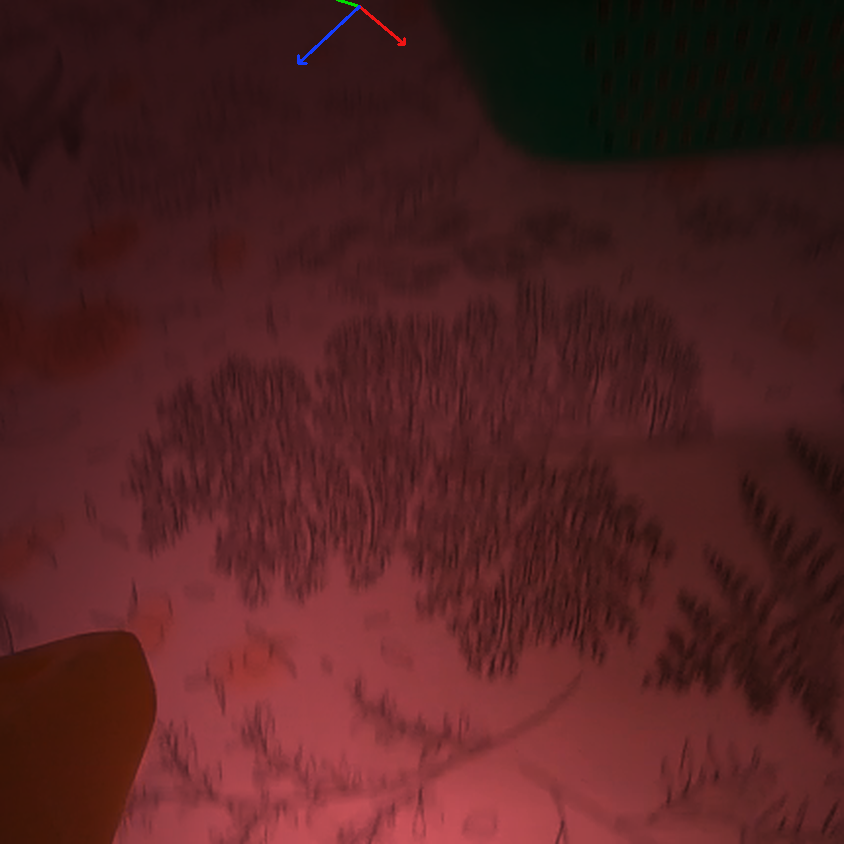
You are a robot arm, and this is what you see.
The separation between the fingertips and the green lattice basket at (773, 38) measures 16cm.
